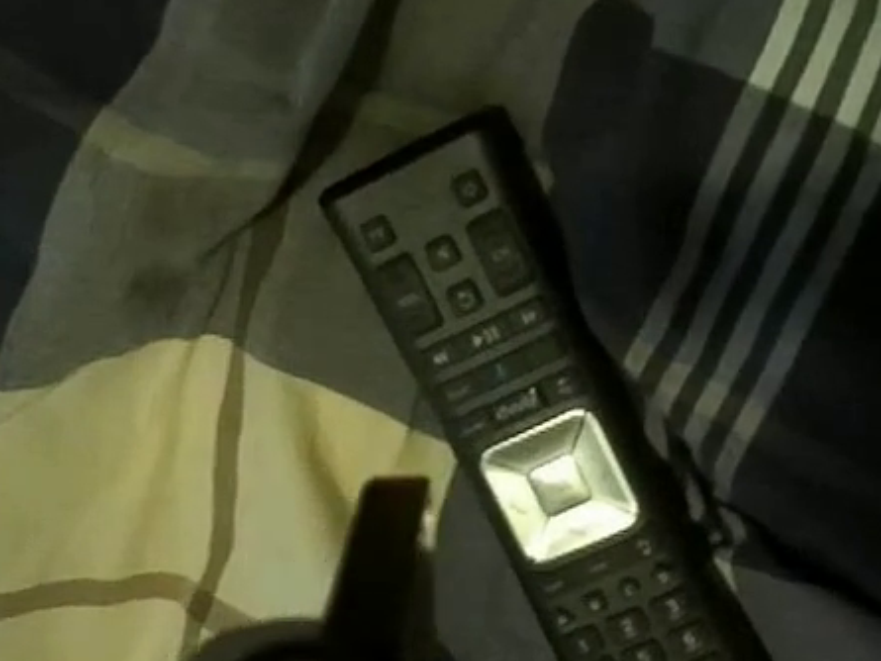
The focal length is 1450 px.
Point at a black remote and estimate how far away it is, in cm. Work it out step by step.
Pixel: (438, 212)
Edges: (490, 507), (639, 430)
Size in the image = √((639 - 490)² + (507 - 430)²) = 168 px
True size ≈ 4.4 cm
Depth = focal length × true size / size in the image = 1450 × 4.4 / 168 = 38.0 cm
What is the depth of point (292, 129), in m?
0.336
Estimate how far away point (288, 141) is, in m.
0.337
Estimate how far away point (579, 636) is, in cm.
37.5
